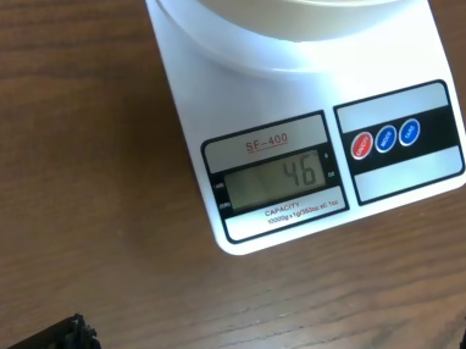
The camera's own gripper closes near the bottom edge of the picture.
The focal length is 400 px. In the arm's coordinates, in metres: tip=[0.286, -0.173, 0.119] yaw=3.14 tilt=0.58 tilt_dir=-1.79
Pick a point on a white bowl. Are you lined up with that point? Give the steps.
White bowl: at (284, 16)
Going straight down, the gripper lands at: (247, 293)
Gap right in the picture ~ 0.007 m
Gap up in the picture ~ 0.106 m
Picture right, in the arm's axes = (cos(yaw), sin(yaw)) = (cos(3.14), sin(3.14)) = (-1.000, 0.002)
Picture up, in the arm's axes = (-sin(yaw), cos(yaw)) = (-0.002, -1.000)
Move = gap right * picture right + gap up * picture up = 0.007 * (-1.000, 0.002) + 0.106 * (-0.002, -1.000) = (-0.007, -0.106) m
Target = tip + move = (0.286, -0.173) + (-0.007, -0.106) = (0.279, -0.279) m
Length of the move = sqrt((-0.007)**2 + (-0.106)**2) = 0.106 m
Lined up (within 0.02 m)? 0.106 >= 0.02, so no
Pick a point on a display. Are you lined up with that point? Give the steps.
Display: at (287, 176)
Going straight down, the gripper lands at: (247, 293)
Gap right in the picture ~ 0.019 m
Gap up in the picture ~ 0.063 m
Picture right, in the arm's axes = (cos(yaw), sin(yaw)) = (cos(3.14), sin(3.14)) = (-1.000, 0.002)
Picture up, in the arm's axes = (-sin(yaw), cos(yaw)) = (-0.002, -1.000)
Move = gap right * picture right + gap up * picture up = 0.019 * (-1.000, 0.002) + 0.063 * (-0.002, -1.000) = (-0.019, -0.063) m
Target = tip + move = (0.286, -0.173) + (-0.019, -0.063) = (0.267, -0.236) m
Length of the move = sqrt((-0.019)**2 + (-0.063)**2) = 0.066 m
Lined up (within 0.02 m)? 0.066 >= 0.02, so no
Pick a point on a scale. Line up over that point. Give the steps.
Scale: at (322, 126)
Going straight down, the gripper lands at: (247, 293)
Gap right in the picture ~ 0.037 m
Gap up in the picture ~ 0.089 m
Picture right, in the arm's axes = (cos(yaw), sin(yaw)) = (cos(3.14), sin(3.14)) = (-1.000, 0.002)
Picture up, in the arm's axes = (-sin(yaw), cos(yaw)) = (-0.002, -1.000)
Move = gap right * picture right + gap up * picture up = 0.037 * (-1.000, 0.002) + 0.089 * (-0.002, -1.000) = (-0.037, -0.089) m
Target = tip + move = (0.286, -0.173) + (-0.037, -0.089) = (0.249, -0.262) m
Length of the move = sqrt((-0.037)**2 + (-0.089)**2) = 0.096 m
Lined up to begin with (within 0.02 m)? 0.096 >= 0.02, so no
